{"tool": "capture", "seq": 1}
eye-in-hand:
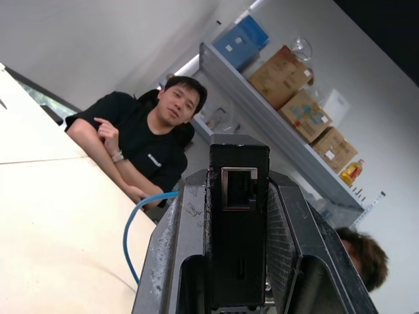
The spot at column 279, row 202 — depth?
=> The camera depth at the spot at column 279, row 202 is 7.7 cm.
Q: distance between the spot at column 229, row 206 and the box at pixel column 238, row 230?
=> A straight line from the spot at column 229, row 206 to the box at pixel column 238, row 230 would be 0.9 cm long.
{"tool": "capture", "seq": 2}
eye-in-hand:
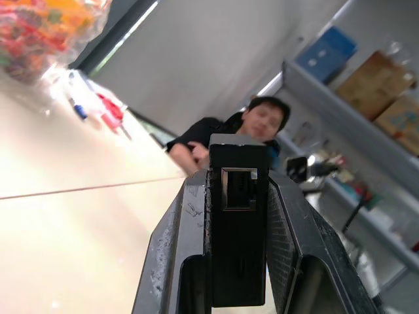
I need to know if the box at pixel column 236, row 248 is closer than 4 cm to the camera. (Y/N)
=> N
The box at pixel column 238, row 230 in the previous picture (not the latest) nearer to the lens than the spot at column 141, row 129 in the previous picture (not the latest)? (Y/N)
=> Y
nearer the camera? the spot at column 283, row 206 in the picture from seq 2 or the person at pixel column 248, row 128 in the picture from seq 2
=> When the spot at column 283, row 206 in the picture from seq 2 and the person at pixel column 248, row 128 in the picture from seq 2 are compared by distance to the camera, the closer is the spot at column 283, row 206 in the picture from seq 2.
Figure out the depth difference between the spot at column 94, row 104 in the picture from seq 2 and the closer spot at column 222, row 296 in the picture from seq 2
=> Relative to the camera, the spot at column 94, row 104 in the picture from seq 2 is deeper than the spot at column 222, row 296 in the picture from seq 2 by 44.6 cm.
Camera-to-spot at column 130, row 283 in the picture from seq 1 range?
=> From the lens, the spot at column 130, row 283 in the picture from seq 1 is about 35.5 cm away.
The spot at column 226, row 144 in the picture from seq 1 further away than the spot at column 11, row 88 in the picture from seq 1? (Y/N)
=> N
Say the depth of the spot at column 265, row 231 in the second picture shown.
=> The depth of the spot at column 265, row 231 in the second picture shown is 8.7 cm.
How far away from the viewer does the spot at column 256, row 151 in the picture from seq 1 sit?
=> The spot at column 256, row 151 in the picture from seq 1 has a depth from the camera of 8.9 cm.
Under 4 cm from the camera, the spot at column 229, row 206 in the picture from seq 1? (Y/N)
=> N
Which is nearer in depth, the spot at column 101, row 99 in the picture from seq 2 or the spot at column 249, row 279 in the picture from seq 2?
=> Comparing how far the spot at column 101, row 99 in the picture from seq 2 and the spot at column 249, row 279 in the picture from seq 2 are from the camera, the nearer is the spot at column 249, row 279 in the picture from seq 2.
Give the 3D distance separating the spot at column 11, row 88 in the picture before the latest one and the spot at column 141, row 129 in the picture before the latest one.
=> The straight-line distance between the spot at column 11, row 88 in the picture before the latest one and the spot at column 141, row 129 in the picture before the latest one is 50.1 cm.
